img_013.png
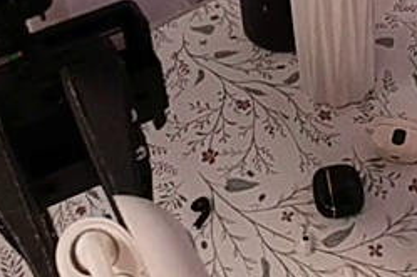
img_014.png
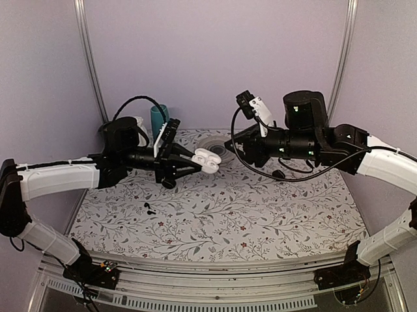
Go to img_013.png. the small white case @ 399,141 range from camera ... 53.6 cm
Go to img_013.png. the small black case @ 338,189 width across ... 4.6 cm
